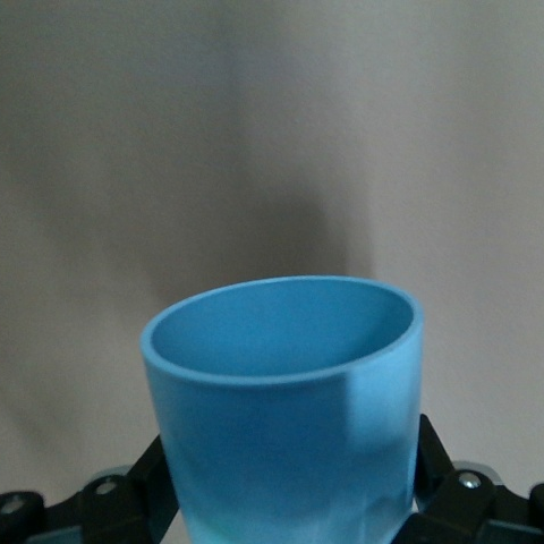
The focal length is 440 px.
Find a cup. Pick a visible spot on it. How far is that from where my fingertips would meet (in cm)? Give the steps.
Where the fingertips would meet: at (301, 433), depth ≈ 16.4 cm
Cup: at (286, 379), depth ≈ 9.3 cm
Ahead = object depth - fingertip depth = 9.3 - 16.4 = -7.1 cm
Right of the fingertips ≈ 0.1 cm
Down from the fingertips ≈ -3.8 cm
Distance = sqrt(ahead^2 + right^2 + down^2) = sqrt((-7.1)^2 + 0.1^2 + (-3.8)^2) = 8.1 cm
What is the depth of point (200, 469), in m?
0.102
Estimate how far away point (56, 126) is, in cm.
18.3
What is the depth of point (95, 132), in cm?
18.5
